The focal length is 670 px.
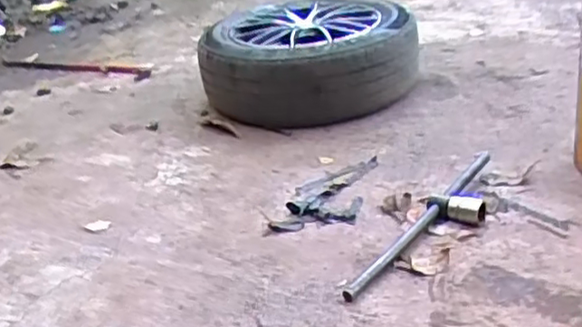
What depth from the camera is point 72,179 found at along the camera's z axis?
144.7 centimetres

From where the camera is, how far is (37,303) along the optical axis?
42.05 inches

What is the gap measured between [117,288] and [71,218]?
0.278m

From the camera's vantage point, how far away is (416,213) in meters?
1.153

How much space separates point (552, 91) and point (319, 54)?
0.577 metres

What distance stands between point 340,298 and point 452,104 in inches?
31.99

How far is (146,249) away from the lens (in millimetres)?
1167

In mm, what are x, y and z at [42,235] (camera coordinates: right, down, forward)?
(-459, 132, 1251)

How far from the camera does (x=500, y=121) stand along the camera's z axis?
1486mm

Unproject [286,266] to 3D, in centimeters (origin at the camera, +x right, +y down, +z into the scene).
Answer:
(-0.7, 16.6, 108.6)

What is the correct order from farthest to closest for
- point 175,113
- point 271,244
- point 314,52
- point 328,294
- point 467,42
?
point 467,42 → point 175,113 → point 314,52 → point 271,244 → point 328,294

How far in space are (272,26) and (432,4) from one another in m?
0.928

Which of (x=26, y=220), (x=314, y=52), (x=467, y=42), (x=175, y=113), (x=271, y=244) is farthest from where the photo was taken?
(x=467, y=42)

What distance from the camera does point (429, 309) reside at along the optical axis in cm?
95.2

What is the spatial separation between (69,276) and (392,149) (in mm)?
701

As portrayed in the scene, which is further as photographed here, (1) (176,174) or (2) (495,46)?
(2) (495,46)

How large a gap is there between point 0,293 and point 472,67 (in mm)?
1261

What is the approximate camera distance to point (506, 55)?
6.208 feet

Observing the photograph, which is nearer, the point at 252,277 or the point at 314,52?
the point at 252,277

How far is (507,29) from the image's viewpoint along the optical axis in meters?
2.106

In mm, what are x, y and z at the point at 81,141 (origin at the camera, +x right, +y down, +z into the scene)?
(-513, -53, 1653)

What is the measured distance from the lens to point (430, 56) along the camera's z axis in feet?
6.165

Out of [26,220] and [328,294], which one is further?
[26,220]
